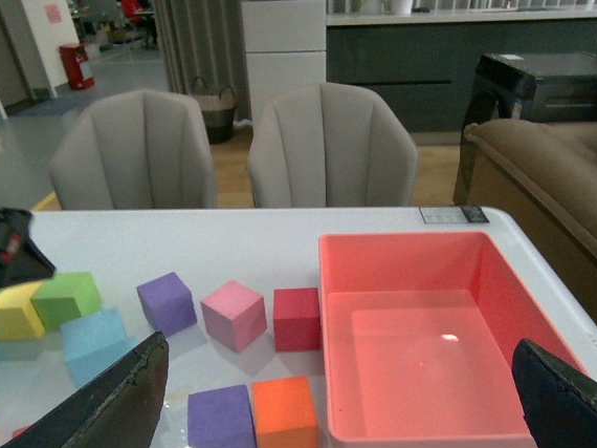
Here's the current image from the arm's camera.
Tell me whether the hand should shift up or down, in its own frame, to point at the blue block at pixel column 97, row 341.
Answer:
down
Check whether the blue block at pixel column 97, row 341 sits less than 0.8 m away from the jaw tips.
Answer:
yep
